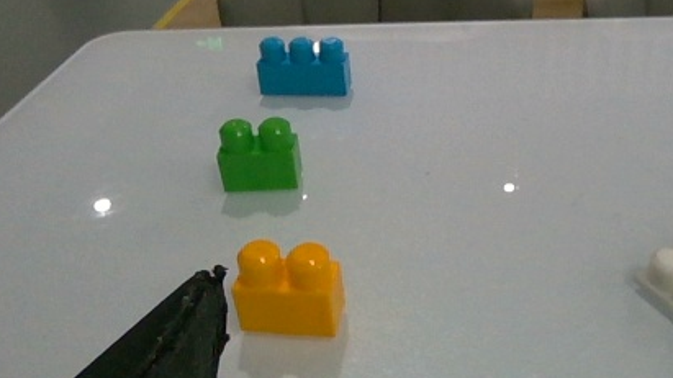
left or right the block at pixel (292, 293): left
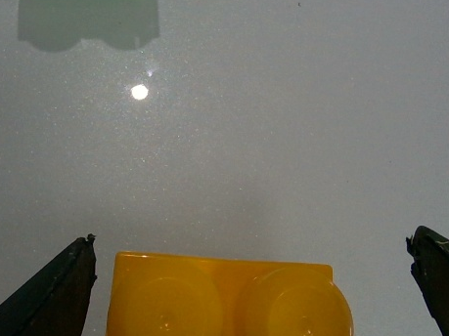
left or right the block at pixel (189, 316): left
